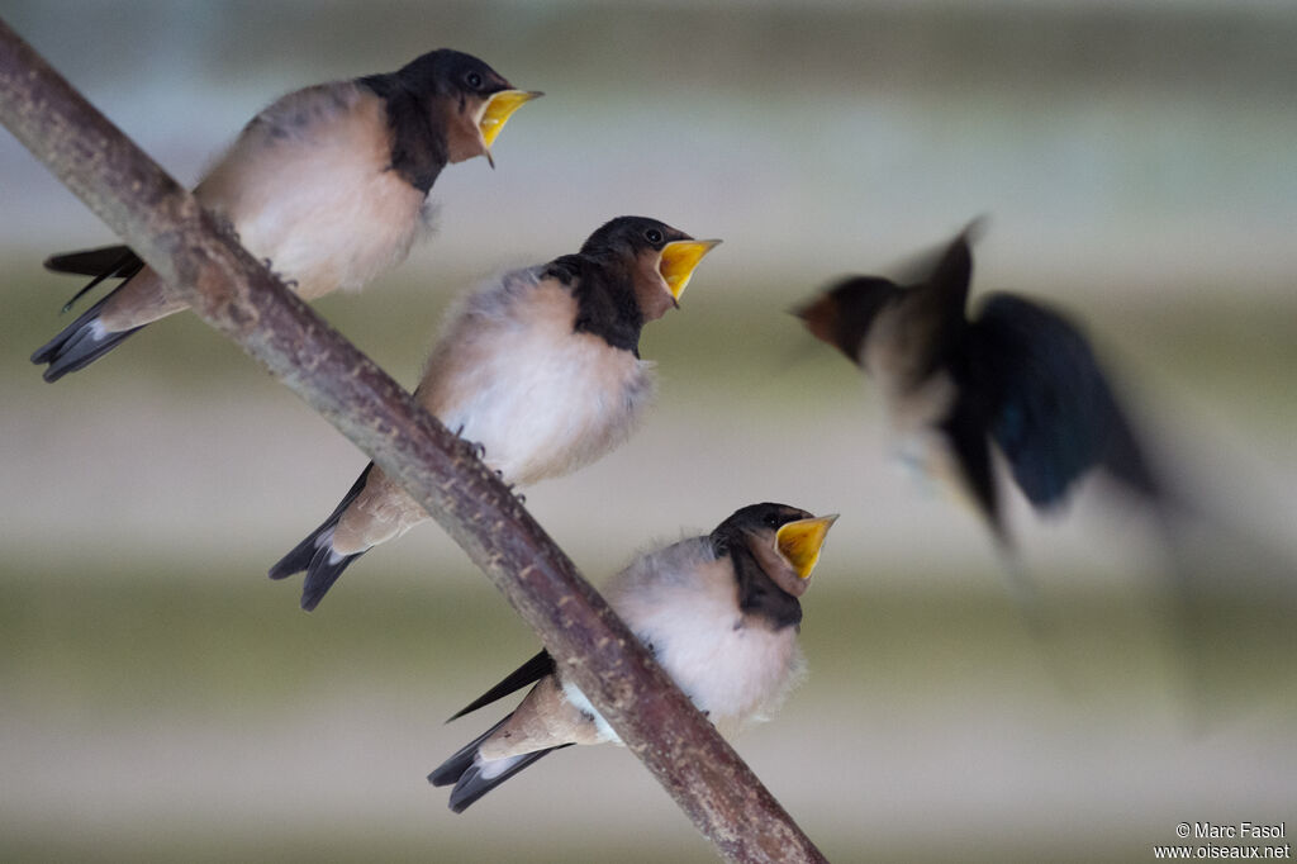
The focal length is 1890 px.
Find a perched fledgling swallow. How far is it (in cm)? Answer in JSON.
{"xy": [312, 190], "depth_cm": 42.1}
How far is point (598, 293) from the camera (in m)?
0.449
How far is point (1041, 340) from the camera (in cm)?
44.5
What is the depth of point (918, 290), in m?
0.451
